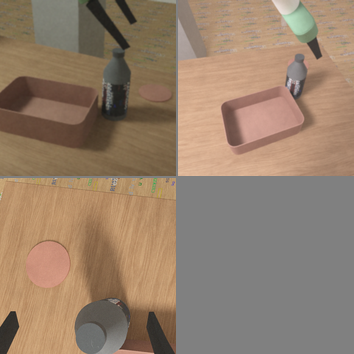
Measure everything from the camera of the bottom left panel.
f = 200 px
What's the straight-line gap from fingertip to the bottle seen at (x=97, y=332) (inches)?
The gap is 1.8 in.
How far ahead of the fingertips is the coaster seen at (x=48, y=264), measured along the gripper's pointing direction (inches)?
About 9.6 in.
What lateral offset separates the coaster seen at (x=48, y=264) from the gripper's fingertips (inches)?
Approximately 3.5 in left.
